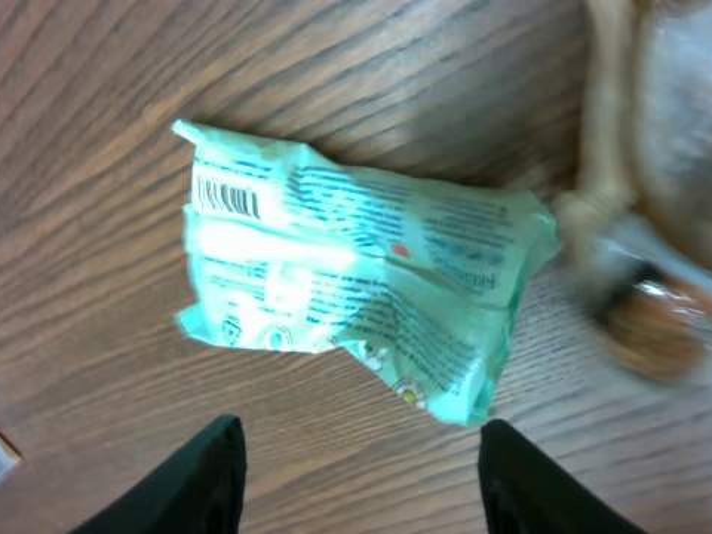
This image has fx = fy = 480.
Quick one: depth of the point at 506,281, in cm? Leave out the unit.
13
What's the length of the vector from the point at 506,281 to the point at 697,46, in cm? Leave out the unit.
7
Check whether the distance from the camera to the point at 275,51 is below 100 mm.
No.
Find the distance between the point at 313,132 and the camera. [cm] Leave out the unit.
16
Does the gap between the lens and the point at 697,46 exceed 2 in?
Yes.
